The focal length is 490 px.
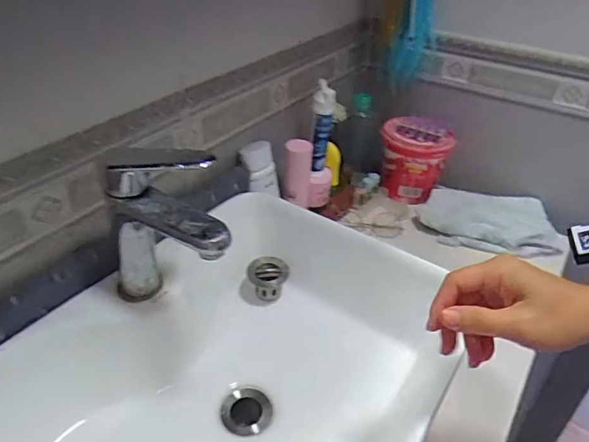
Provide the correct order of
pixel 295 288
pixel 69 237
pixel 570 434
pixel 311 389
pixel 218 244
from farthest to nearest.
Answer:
pixel 570 434 > pixel 295 288 > pixel 311 389 > pixel 69 237 > pixel 218 244

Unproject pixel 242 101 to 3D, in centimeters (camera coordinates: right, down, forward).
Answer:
(-7.4, -17.0, 69.2)

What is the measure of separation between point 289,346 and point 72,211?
1.020 feet

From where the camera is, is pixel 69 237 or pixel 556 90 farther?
pixel 556 90

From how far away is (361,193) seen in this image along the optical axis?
895 mm

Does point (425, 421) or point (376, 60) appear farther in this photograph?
point (376, 60)

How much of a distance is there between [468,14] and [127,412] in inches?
30.91

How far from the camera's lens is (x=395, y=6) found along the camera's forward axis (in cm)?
91.9

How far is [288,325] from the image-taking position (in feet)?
2.13

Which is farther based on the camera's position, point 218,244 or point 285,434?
point 285,434

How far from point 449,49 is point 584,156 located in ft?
0.98

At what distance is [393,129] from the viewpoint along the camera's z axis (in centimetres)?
91.8

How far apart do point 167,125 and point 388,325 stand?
0.37m

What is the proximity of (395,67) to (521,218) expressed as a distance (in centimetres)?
35.9

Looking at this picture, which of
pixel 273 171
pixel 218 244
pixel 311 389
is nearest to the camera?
pixel 218 244

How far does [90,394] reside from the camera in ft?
1.71

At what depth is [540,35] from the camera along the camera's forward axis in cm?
78.5

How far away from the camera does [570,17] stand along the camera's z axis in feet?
2.48

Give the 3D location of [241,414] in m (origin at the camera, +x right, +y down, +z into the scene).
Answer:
(-0.060, 0.220, 0.554)

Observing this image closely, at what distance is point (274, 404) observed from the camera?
1.914ft

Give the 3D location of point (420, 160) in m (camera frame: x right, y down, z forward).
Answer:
(0.227, -0.110, 0.871)

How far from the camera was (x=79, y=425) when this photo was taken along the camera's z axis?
1.643ft

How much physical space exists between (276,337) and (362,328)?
4.48 inches
